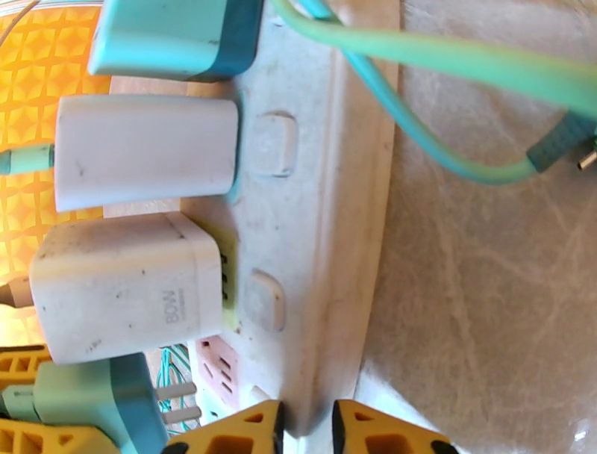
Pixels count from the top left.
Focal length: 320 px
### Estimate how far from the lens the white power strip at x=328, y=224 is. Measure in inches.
It's 2.8 inches away.

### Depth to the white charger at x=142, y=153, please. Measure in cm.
I'd estimate 6.5 centimetres.

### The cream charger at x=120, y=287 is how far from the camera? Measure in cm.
Roughly 6.8 centimetres.

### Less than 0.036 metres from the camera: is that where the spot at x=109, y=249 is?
Nope.

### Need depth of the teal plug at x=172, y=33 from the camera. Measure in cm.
5.7 centimetres, roughly.

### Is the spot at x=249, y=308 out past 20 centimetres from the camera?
Nope.

